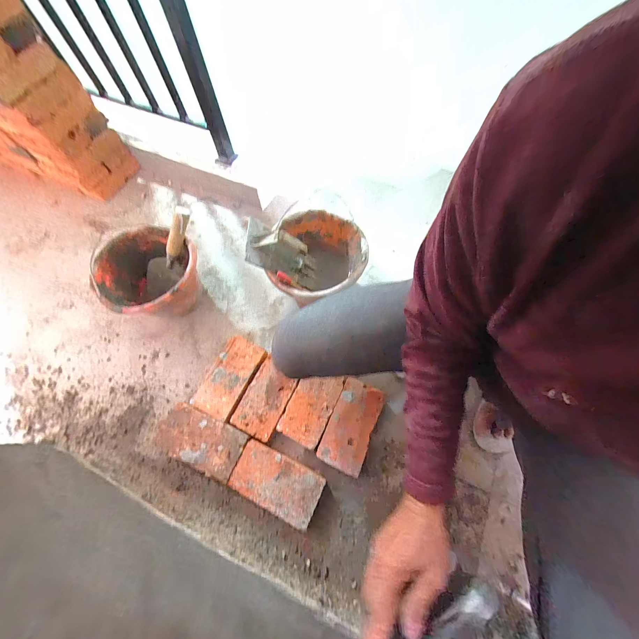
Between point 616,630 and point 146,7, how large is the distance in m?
1.230

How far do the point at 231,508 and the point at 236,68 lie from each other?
0.941 meters

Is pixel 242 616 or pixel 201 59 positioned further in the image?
pixel 201 59

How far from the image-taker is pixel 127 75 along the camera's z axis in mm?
703

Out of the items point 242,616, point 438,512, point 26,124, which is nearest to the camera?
point 438,512

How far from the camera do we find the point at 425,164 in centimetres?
99.1

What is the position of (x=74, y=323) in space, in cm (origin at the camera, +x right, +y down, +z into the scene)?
(-68.4, 1.2, 75.2)

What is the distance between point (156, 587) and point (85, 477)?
0.269 meters

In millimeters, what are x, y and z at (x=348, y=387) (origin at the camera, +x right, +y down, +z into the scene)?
(68, 161, 634)

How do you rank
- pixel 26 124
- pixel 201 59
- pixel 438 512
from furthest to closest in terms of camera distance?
pixel 26 124, pixel 201 59, pixel 438 512

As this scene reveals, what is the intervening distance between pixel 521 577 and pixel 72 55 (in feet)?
5.221

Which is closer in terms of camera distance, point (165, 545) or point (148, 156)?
point (165, 545)

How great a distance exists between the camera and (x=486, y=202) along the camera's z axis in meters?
0.165

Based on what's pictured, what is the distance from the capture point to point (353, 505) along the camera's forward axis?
0.581m

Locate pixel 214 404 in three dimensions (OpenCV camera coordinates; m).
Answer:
(-0.241, 0.196, 0.619)

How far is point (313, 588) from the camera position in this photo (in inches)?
20.37

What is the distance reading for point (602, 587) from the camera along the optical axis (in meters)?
0.336

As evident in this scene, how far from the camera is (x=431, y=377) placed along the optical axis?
0.343 m

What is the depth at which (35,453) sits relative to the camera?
1.542 ft

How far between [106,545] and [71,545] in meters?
0.041

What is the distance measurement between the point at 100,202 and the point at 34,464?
0.796 meters

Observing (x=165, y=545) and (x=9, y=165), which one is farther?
(x=9, y=165)

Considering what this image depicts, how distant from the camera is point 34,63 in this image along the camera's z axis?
633 mm
